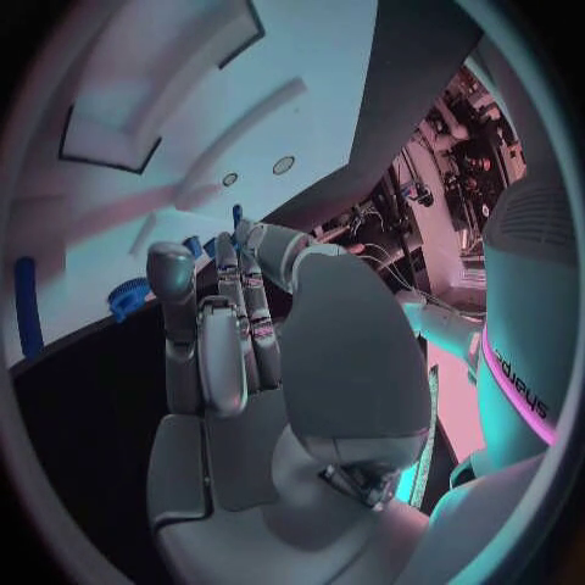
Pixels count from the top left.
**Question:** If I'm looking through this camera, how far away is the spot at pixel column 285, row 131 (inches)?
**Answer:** 3.8 in

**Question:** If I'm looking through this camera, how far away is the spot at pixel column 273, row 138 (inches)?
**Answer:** 3.8 in

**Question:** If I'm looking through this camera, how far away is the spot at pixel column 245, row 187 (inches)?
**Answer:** 5.4 in

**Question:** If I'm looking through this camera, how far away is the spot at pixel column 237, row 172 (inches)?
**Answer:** 4.4 in

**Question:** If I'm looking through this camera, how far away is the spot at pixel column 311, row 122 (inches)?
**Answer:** 4.0 in

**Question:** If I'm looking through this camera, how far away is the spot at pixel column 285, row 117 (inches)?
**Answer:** 3.4 in

